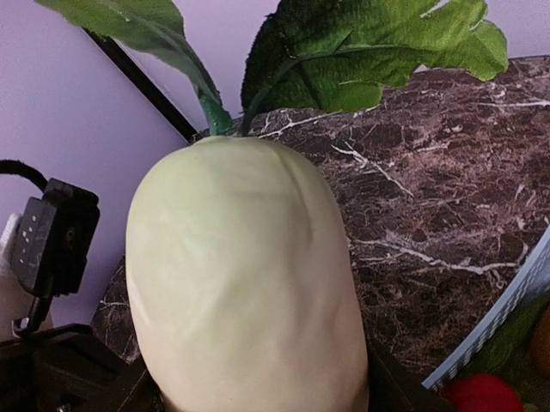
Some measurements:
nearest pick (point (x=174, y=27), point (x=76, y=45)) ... Point (x=174, y=27).
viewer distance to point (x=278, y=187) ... 2.7 inches.
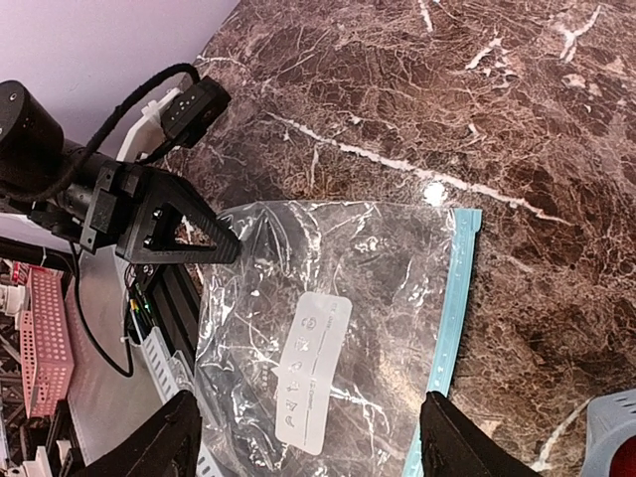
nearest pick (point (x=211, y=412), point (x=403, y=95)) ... Point (x=403, y=95).
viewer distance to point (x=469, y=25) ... 8.3 inches.
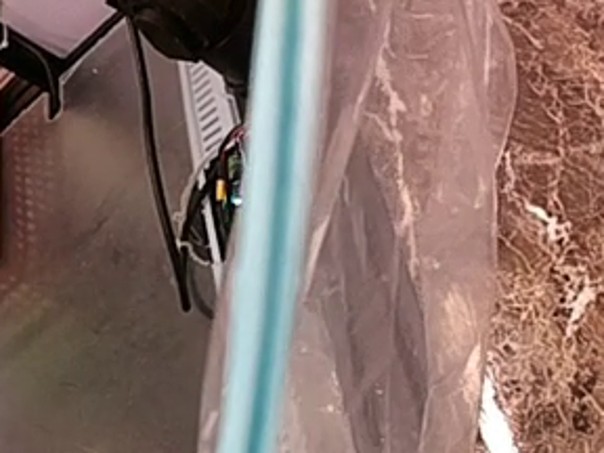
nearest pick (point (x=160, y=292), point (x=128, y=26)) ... Point (x=160, y=292).
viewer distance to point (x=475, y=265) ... 14.7 inches.
